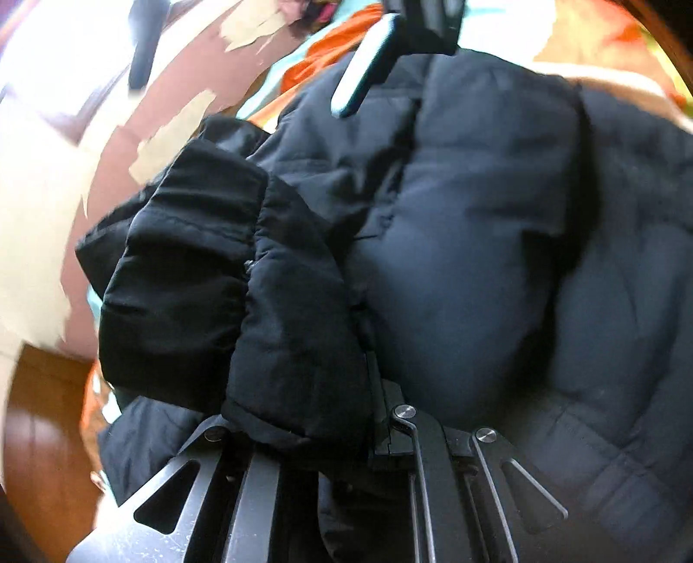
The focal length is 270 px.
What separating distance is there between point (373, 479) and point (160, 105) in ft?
3.392

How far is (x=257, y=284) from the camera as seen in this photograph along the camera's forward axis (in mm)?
78

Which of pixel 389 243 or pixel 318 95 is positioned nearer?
pixel 389 243

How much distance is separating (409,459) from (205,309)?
79 mm

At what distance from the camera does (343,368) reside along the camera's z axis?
0.260 feet

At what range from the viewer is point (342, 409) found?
0.070 meters

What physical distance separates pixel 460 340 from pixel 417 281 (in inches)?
1.15

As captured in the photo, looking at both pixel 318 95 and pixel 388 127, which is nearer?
pixel 388 127

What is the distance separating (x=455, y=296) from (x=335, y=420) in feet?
0.213

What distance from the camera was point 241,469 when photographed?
62 mm

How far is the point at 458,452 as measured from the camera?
0.212 ft

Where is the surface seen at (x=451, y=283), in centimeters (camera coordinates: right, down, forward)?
(4.1, -0.3, 10.0)

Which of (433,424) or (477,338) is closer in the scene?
(433,424)

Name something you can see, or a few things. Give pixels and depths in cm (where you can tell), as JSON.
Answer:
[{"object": "black jacket", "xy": [454, 259], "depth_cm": 10.2}, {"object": "wall", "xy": [39, 143]}]

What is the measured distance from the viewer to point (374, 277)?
0.383ft

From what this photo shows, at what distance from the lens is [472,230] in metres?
0.101

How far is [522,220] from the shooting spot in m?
0.093

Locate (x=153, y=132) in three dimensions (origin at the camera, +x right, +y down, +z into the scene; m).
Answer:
(-0.648, -0.531, 0.585)
